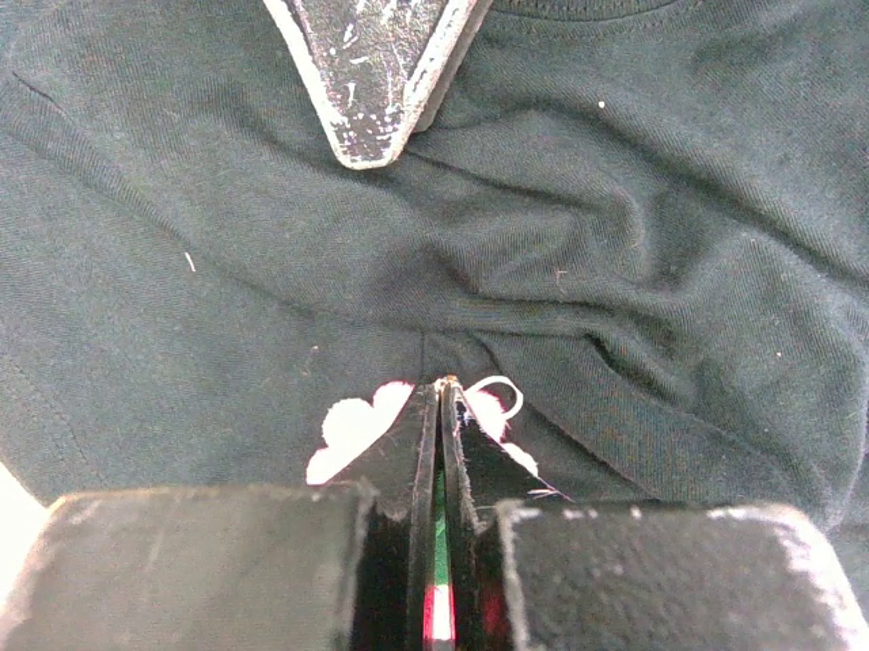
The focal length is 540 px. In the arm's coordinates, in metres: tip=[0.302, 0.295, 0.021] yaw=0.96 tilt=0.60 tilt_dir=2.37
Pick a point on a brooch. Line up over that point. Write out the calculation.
Brooch: pixel (356, 423)
Spot straight below the gripper: (439, 396)
Error right in the picture ≈ -0.024 m
Error up in the picture ≈ -0.006 m
Picture right, in the arm's axes = (cos(yaw), sin(yaw)) = (cos(0.96), sin(0.96)) = (0.574, 0.819)
Picture up, in the arm's axes = (-sin(yaw), cos(yaw)) = (-0.819, 0.574)
Move = error right × picture right + error up × picture up = -0.024 × (0.574, 0.819) + (-0.006) × (-0.819, 0.574) = (-0.009, -0.023) m
Goal = tip + move = (0.302, 0.295) + (-0.009, -0.023) = (0.293, 0.272) m
Length of the move = √((-0.009)² + (-0.023)²) = 0.025 m
Already lined up (within 0.02 m)? 0.025 ≥ 0.02, so no
